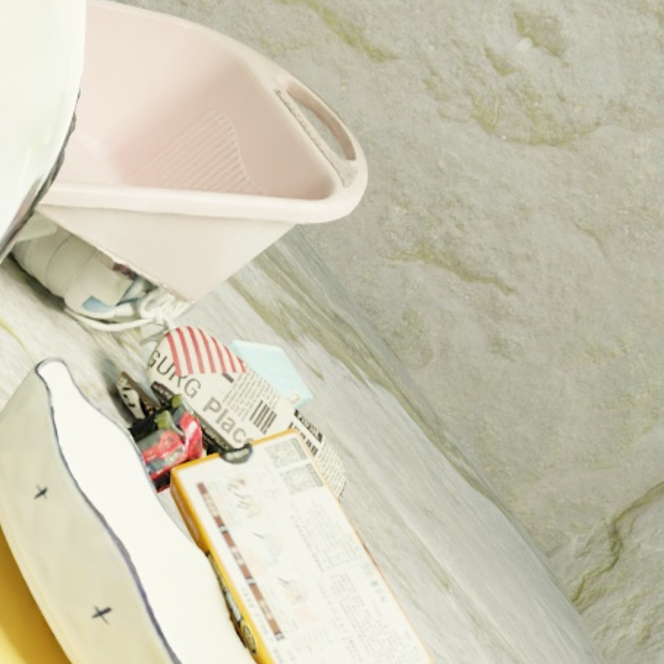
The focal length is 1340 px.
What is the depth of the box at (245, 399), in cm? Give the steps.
Edges: (116, 383), (346, 475)
Real size ≈ 16.0 cm
Size in the image = √((346 - 116)² + (475 - 383)²) = 248 px
Distance from the camera = focal length · real size / size in the image = 1340 · 16.0 / 248 = 86.5 cm
